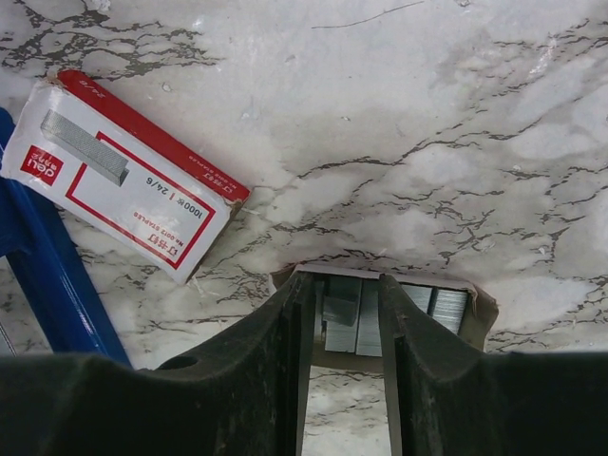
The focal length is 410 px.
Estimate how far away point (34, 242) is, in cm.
14.6
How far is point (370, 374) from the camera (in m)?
0.180
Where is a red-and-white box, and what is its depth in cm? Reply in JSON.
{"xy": [89, 154], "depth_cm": 12.9}
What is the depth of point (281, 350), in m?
0.088
